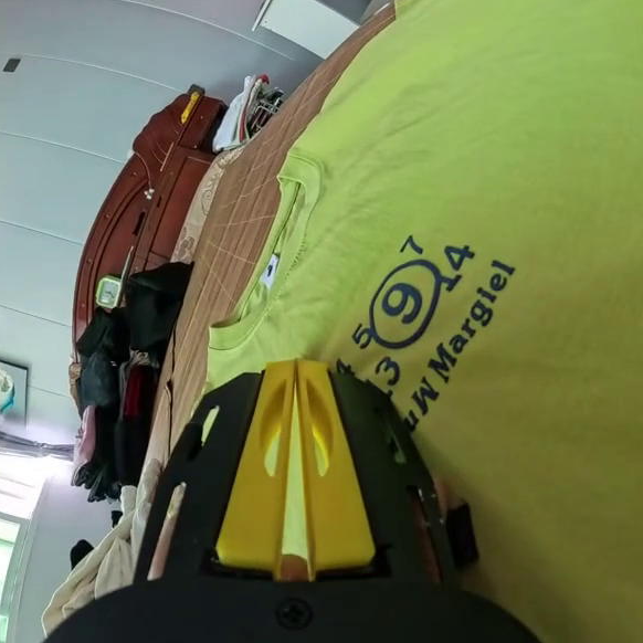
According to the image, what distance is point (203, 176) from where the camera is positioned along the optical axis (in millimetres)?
1392

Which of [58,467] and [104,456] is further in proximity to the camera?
[58,467]

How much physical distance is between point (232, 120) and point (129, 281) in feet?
2.840

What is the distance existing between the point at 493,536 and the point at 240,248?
42.5cm

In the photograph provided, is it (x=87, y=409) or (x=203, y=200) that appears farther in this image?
(x=203, y=200)

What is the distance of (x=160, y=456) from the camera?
1.706ft

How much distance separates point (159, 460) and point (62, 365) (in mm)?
1798

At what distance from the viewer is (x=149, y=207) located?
56.09 inches

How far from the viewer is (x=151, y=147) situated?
1.394 m

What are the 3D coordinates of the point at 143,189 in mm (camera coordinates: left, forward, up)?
(927, 1452, 746)

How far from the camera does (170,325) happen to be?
106.7 cm

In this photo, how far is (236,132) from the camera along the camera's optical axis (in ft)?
4.027

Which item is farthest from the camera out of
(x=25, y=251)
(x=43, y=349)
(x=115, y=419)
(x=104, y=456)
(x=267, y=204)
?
(x=43, y=349)

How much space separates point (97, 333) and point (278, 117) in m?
1.193

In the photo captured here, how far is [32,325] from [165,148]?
4.431 feet

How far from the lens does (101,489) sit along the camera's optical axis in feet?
2.633

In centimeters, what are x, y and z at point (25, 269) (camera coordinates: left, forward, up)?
(172.4, 133.5, 40.3)

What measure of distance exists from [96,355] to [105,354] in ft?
0.177

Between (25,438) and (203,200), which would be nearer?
(203,200)

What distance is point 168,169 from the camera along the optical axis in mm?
1388

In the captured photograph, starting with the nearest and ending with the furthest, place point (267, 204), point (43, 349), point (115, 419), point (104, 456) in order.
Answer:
point (267, 204) < point (104, 456) < point (115, 419) < point (43, 349)

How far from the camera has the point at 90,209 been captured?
1439 mm

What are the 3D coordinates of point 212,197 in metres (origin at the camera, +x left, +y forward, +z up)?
(0.484, 1.345, 0.587)
